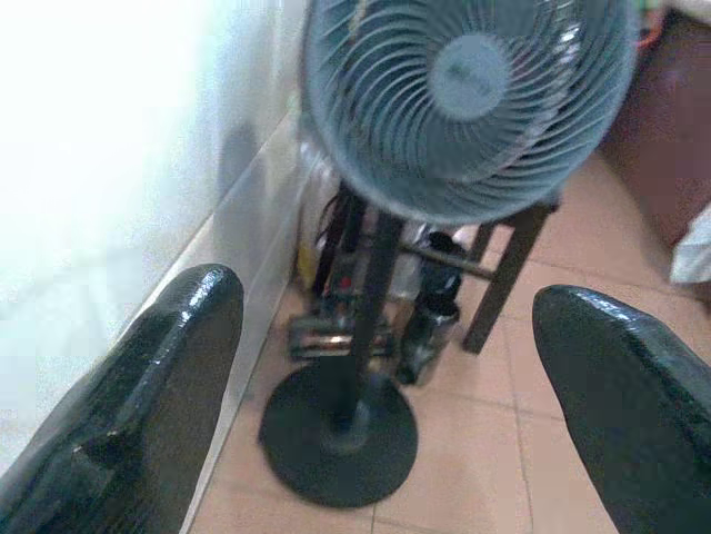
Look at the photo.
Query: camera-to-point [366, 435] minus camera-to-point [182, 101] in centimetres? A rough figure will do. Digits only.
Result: 50
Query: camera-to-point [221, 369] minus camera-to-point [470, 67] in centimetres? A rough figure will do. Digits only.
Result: -25
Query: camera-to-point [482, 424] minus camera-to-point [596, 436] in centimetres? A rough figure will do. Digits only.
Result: 84
